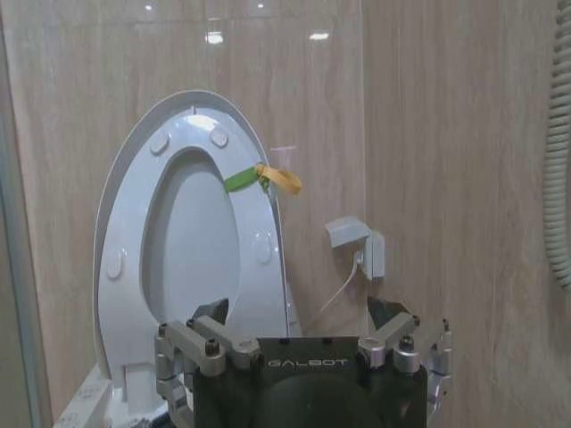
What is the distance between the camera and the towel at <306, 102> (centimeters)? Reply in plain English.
I don't see any towel in this image.
